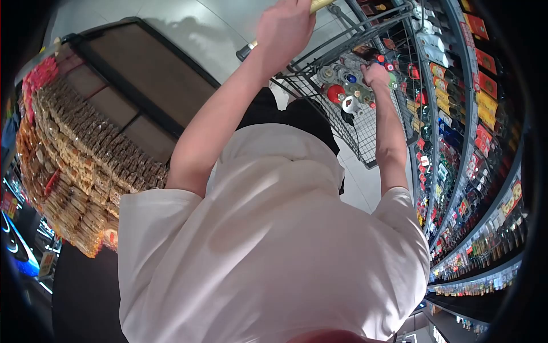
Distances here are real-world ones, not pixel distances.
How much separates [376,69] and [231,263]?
2.119ft

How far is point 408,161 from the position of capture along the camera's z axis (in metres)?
1.51

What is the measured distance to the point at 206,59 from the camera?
3.314 ft

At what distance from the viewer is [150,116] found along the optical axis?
0.62 metres

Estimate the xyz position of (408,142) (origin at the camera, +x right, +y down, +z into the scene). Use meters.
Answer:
(0.738, -0.163, 0.681)

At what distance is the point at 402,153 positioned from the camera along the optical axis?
0.31m

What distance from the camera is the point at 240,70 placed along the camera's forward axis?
0.25m

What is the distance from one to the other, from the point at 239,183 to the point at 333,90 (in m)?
0.61

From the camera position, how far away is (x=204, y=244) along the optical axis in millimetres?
179

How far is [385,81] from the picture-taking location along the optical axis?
1.357 ft

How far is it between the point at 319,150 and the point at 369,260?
0.977 feet

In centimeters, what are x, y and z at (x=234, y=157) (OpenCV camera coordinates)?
(-7.9, -3.9, 42.9)

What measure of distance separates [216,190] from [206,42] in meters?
1.22

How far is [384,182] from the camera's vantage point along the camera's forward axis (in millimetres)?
309

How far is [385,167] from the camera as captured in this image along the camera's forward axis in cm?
32.0

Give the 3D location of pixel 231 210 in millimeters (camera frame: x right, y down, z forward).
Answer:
(-46, 49, 222)
